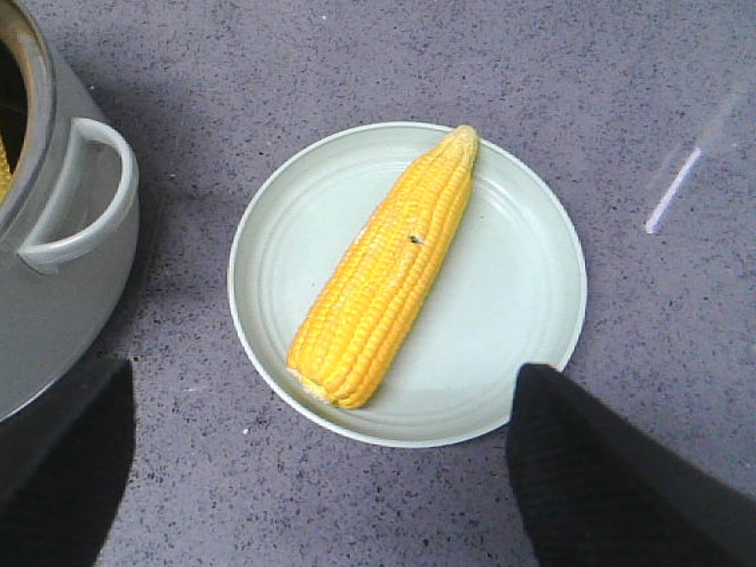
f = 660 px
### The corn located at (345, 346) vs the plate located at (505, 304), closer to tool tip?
The corn is the closer one.

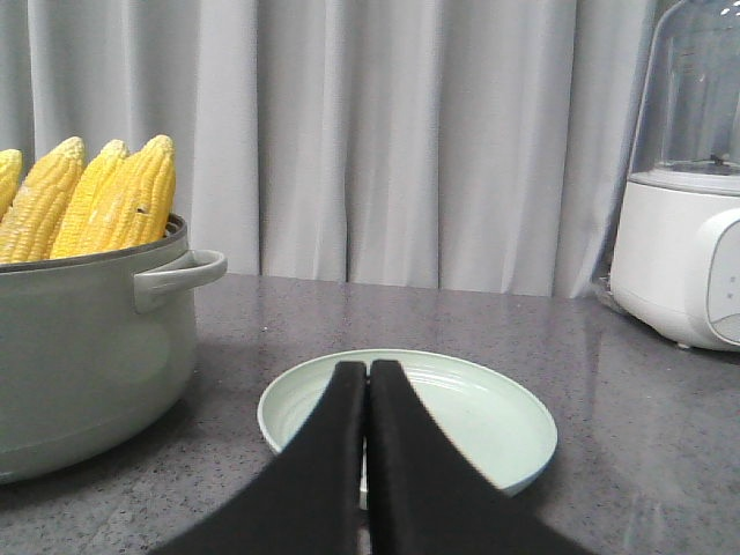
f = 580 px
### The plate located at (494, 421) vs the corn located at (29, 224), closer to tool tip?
The plate is the closer one.

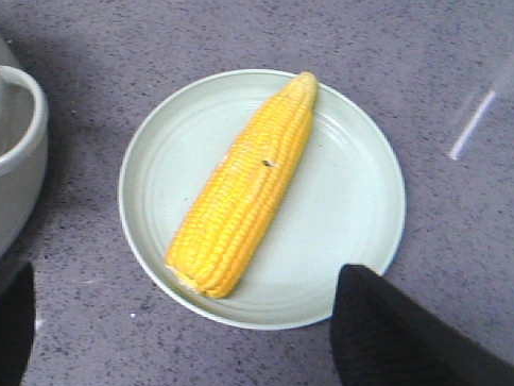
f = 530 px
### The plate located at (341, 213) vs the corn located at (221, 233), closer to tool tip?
The corn is the closer one.

